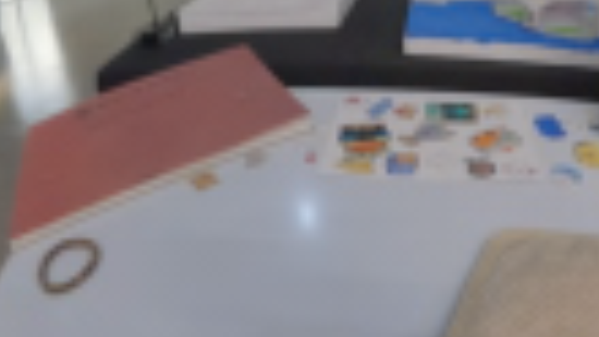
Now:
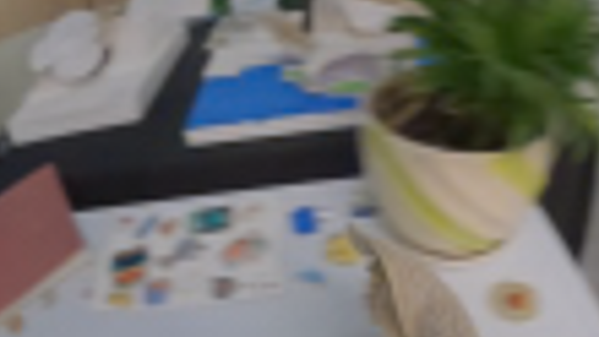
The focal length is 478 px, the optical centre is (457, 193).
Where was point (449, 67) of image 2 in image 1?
out of view
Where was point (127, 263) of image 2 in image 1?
[360, 136]
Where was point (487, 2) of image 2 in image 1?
out of view
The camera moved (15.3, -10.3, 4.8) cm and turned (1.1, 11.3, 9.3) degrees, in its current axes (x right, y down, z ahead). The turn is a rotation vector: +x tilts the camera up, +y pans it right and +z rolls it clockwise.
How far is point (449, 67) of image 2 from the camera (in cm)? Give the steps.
Match in image 1: out of view, so can't triangulate
Depth by eye: about 34.8 cm
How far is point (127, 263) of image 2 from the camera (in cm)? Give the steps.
Match in image 1: (360, 136)
Lens distortion: too large to triangulate
Depth by eye: about 42.0 cm
